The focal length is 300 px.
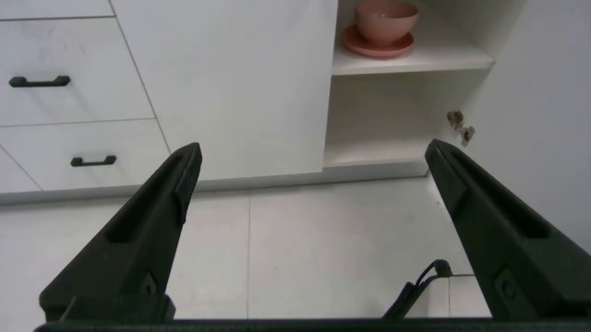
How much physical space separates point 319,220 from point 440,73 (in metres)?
0.537

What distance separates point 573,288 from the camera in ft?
0.223

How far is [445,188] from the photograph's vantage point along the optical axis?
0.386ft

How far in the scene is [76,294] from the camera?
6.5 centimetres

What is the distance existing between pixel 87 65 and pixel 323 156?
55.3 cm

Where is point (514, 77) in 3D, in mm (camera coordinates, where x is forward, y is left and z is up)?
(623, -457, 195)

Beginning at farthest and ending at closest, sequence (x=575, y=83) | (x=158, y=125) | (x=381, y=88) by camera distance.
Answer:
(x=381, y=88) > (x=158, y=125) > (x=575, y=83)

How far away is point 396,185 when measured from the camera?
92.8 centimetres

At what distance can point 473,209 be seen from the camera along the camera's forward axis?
10.1 centimetres

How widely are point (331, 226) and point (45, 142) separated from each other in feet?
2.378

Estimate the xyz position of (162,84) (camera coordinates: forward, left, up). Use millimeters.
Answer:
(607, 268, 174)

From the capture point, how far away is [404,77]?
103.4 centimetres

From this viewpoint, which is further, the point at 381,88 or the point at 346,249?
the point at 381,88

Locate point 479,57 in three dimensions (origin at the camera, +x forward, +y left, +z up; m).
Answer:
(0.679, -0.418, 0.256)

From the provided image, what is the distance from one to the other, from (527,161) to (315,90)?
0.473 meters

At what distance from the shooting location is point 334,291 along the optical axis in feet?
2.348

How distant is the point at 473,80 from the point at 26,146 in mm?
1075

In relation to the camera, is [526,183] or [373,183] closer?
[526,183]

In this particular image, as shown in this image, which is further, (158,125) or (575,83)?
(158,125)

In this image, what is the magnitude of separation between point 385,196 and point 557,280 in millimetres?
857

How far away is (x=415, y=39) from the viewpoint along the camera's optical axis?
74.1 cm

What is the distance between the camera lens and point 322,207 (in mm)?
871

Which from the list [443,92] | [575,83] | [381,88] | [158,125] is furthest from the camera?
[381,88]
